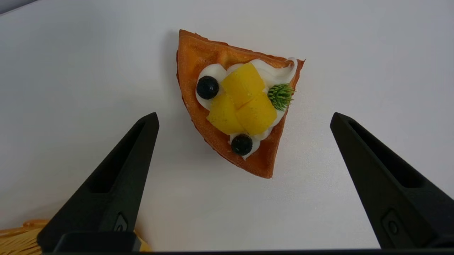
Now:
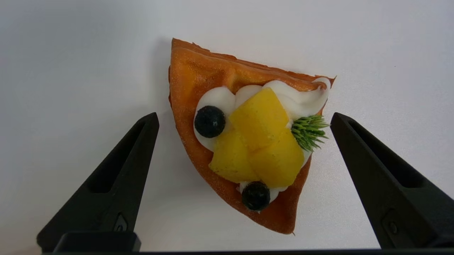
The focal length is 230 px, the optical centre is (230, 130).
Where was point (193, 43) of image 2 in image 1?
[196, 33]
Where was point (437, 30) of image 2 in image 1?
[387, 26]
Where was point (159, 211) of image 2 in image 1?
[167, 171]
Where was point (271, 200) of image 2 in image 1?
[253, 148]
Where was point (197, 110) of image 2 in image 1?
[198, 80]
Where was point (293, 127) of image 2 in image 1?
[269, 92]
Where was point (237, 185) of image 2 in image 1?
[228, 137]
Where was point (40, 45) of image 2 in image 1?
[75, 37]
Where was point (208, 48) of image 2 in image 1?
[207, 37]
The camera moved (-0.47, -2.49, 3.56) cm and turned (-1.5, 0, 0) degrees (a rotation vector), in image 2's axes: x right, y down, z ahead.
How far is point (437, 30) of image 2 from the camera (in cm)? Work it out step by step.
Same point in image 1: (387, 26)
Lens distortion: small
Corrected for the turn = (387, 26) rotated by (1.5, 0, 0) degrees = (389, 19)
Shift in x = 389 - 437 = -48 px
Pixels from centre = 389 - 230 = 159 px
Depth = (focal length * move right - pixels from centre * move ahead) / shift = (230 * (-0.47) - 159 * 3.56) / (-48) = (-108.1 - 566.04) / (-48) = -674.14 / (-48) = 14.0 cm
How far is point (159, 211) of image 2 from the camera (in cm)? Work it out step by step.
Same point in image 1: (167, 171)
Lens distortion: small
Corrected for the turn = (167, 171) rotated by (1.5, 0, 0) degrees = (167, 165)
Shift in y = 165 - 211 = -46 px
Pixels from centre = 165 - 130 = 35 px
Depth = (focal length * move down - pixels from centre * move ahead) / shift = (230 * (-2.49) - 35 * 3.56) / (-46) = (-572.7 - 124.6) / (-46) = -697.3 / (-46) = 15.2 cm
